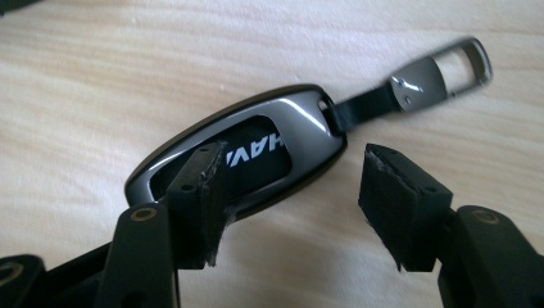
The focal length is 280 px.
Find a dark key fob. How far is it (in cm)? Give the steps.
Position in the image: (284, 146)
Opposite edges: (211, 115), (258, 209)
Size in pixels = √((258 − 211)² + (209 − 115)²) = 105 px
Real size ≈ 3.5 cm
Distance = focal length × real size ÷ size in pixels = 280 × 3.5 ÷ 105 = 9.3 cm
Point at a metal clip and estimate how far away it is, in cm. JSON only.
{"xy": [416, 81], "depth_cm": 10.7}
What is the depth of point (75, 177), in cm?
12.3
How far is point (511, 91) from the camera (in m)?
0.117
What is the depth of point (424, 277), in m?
0.121
